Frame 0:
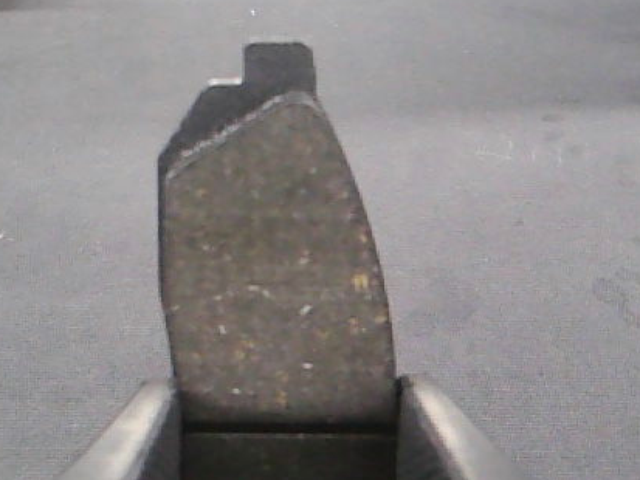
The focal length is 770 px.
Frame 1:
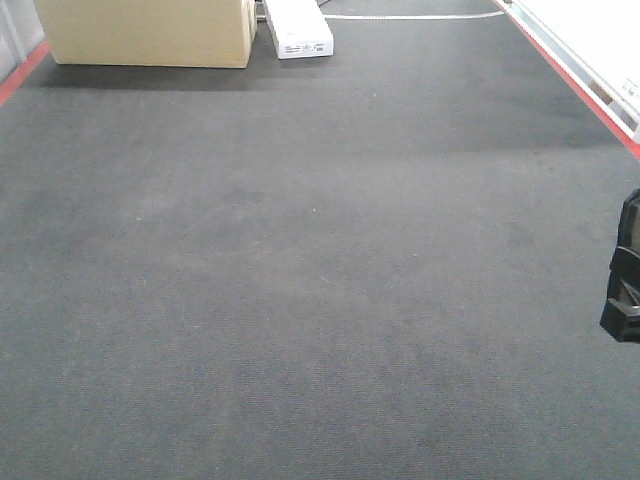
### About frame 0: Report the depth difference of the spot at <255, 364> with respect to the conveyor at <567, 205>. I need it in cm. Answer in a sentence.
Depth difference is -43.0 cm.

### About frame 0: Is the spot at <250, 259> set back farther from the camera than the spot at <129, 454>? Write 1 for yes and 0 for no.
1

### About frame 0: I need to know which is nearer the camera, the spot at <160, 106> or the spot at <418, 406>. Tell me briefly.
the spot at <418, 406>

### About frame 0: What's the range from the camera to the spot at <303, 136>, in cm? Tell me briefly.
Around 11.5 cm.

